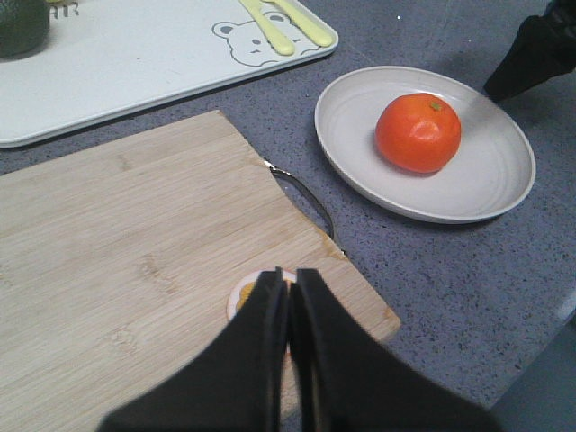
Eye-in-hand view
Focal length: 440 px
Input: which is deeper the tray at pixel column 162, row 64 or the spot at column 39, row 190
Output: The tray at pixel column 162, row 64 sits farther back.
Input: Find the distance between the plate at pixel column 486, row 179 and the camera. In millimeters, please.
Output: I'd say 404 mm.
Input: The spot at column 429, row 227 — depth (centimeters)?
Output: Depth: 36.1 cm.
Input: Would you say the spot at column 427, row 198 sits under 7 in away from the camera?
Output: No.
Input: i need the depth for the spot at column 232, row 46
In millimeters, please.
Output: The spot at column 232, row 46 sits about 487 mm away.
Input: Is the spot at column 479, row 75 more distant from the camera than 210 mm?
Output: Yes.
